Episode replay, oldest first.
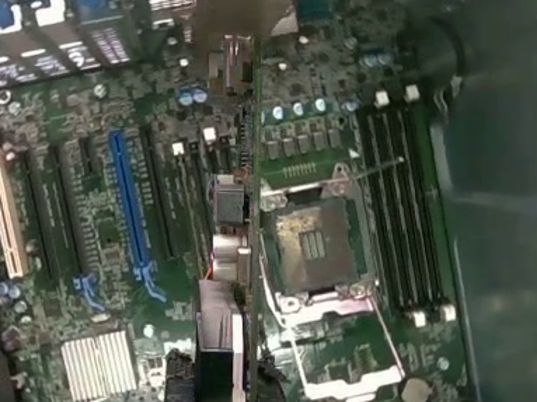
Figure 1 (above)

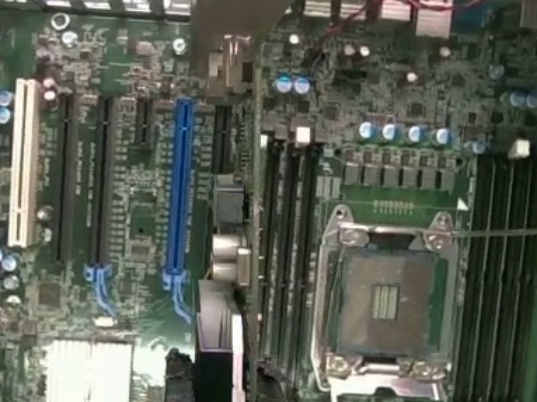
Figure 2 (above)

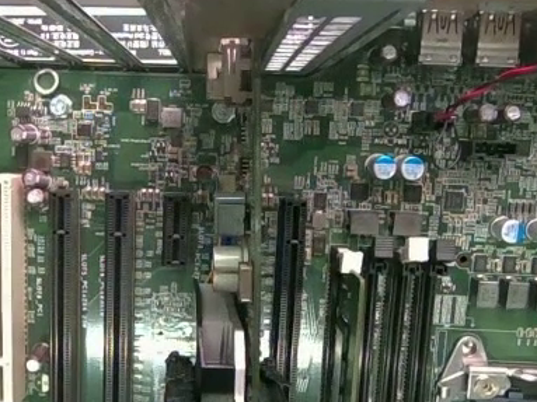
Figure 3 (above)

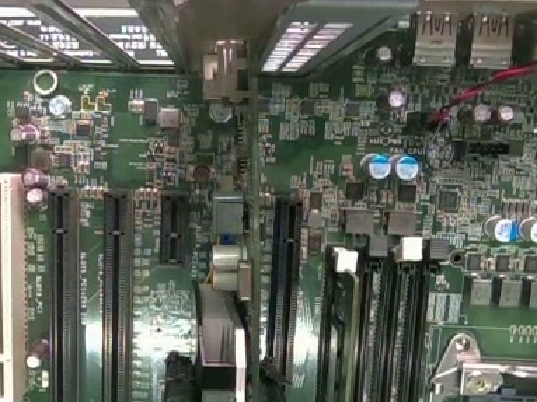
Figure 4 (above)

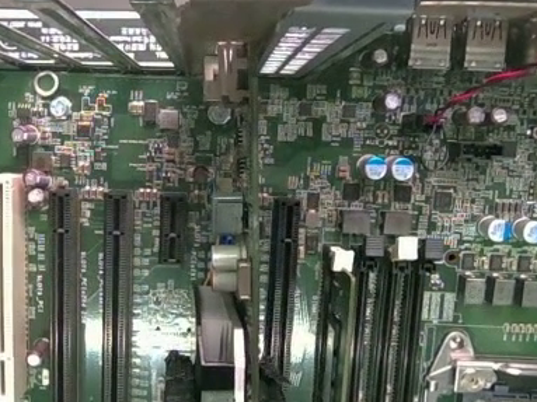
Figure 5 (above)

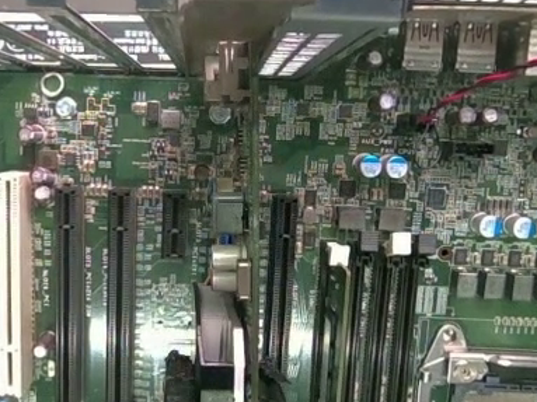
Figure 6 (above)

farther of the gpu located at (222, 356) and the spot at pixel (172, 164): spot at pixel (172, 164)
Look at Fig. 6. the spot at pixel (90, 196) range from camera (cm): 20.6
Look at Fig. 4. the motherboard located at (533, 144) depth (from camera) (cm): 20.8
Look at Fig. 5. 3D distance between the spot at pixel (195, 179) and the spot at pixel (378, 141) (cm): 6.7
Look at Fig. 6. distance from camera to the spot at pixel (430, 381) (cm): 22.5
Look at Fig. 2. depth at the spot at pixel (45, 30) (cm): 27.9
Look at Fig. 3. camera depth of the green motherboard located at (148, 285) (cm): 20.0
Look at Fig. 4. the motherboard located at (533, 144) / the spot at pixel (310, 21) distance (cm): 13.5
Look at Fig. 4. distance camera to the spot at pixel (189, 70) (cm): 18.8
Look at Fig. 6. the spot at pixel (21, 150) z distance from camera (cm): 20.2
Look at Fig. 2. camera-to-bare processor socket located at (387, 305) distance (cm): 31.2
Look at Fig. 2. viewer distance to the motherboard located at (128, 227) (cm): 28.9
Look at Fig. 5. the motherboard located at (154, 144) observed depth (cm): 20.0
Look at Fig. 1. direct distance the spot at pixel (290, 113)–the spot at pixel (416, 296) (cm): 15.1
